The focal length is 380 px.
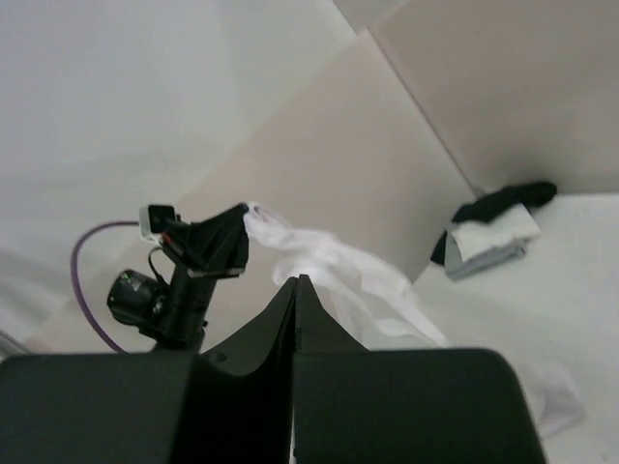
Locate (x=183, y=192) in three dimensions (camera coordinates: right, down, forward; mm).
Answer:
(-281, -94, 834)

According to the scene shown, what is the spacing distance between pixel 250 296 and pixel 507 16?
0.76 metres

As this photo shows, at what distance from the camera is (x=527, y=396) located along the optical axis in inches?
22.64

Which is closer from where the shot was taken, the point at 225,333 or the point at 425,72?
the point at 225,333

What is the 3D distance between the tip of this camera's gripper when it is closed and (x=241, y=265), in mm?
321

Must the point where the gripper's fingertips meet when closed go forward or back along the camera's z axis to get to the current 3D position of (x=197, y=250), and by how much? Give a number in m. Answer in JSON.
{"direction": "forward", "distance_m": 0.298}

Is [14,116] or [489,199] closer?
[14,116]

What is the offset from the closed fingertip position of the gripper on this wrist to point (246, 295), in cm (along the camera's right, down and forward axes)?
(-14.5, 11.9, 72.9)

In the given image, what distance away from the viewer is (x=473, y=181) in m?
1.11

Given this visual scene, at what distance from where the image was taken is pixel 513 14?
0.67 m

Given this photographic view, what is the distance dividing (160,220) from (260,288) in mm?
425

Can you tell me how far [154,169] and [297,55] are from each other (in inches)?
17.53

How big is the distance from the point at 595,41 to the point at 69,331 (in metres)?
1.06

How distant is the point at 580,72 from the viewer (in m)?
0.66

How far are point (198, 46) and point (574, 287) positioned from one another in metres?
0.89

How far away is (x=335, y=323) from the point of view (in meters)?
0.10

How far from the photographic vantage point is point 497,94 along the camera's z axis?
0.82 m

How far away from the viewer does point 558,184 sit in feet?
2.90

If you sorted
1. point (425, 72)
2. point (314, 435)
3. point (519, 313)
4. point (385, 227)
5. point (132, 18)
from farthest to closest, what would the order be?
point (385, 227) > point (425, 72) > point (132, 18) > point (519, 313) > point (314, 435)

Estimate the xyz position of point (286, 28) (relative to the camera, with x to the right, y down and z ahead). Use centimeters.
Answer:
(-5.9, -50.2, 91.6)

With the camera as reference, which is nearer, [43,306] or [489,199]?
[43,306]

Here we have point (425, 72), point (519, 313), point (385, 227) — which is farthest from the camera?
point (385, 227)

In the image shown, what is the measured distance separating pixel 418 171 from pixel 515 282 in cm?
42.3

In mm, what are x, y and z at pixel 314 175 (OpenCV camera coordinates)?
(9, -146, 929)

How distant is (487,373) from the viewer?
33mm

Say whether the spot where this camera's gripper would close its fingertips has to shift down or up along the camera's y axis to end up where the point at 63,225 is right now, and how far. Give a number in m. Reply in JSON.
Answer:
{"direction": "up", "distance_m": 0.039}

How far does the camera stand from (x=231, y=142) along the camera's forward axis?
2.883 feet
